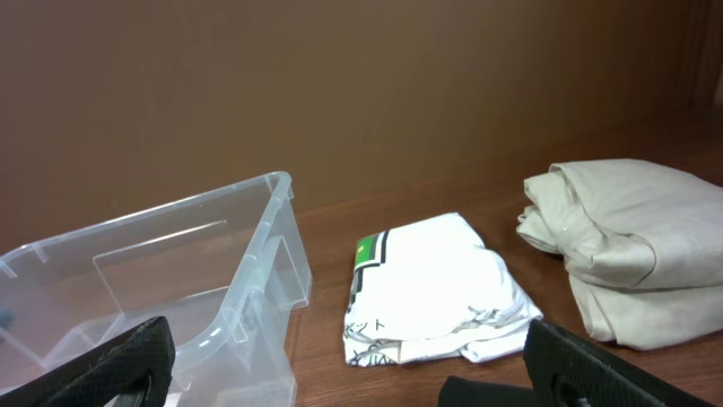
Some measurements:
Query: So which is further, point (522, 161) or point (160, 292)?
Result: point (522, 161)
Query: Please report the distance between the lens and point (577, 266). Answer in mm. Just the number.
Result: 289
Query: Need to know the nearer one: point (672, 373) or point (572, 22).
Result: point (672, 373)
